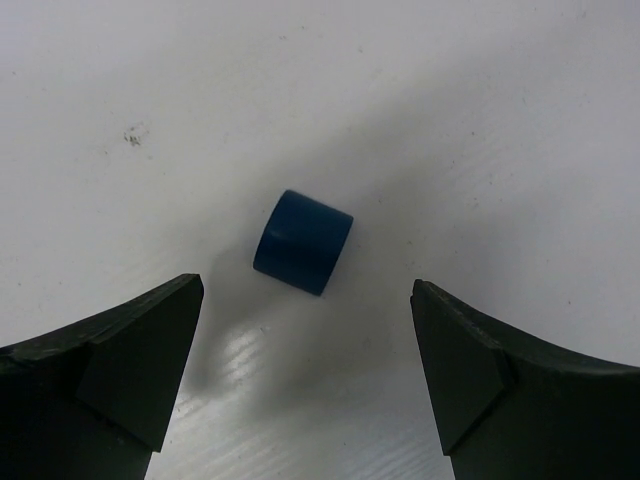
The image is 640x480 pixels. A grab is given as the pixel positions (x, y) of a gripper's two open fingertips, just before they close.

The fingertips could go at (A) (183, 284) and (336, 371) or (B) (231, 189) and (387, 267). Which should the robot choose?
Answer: B

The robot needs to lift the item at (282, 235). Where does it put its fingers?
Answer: [[243, 217], [363, 268]]

